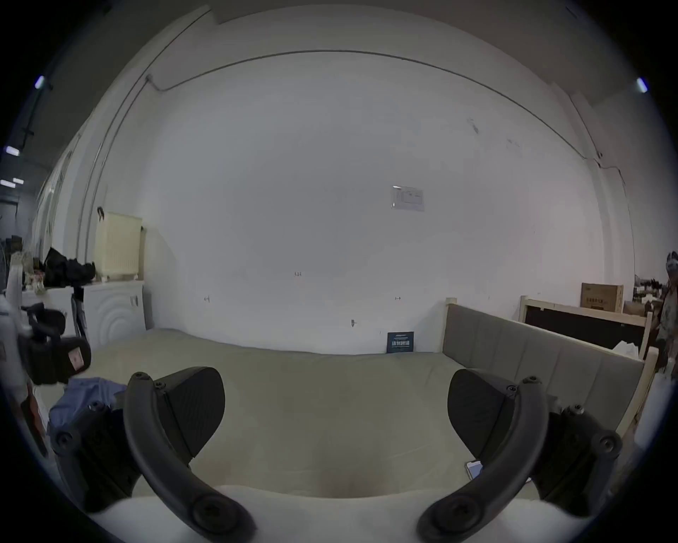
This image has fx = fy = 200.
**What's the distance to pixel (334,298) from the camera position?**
~115.6 centimeters.

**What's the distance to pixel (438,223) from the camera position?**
~116.4 centimeters.

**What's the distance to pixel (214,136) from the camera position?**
~113.9 centimeters.

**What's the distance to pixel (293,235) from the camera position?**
~115.3 centimeters.

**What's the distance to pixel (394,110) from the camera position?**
~114.0 centimeters.

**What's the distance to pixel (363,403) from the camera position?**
~62.0 centimeters.

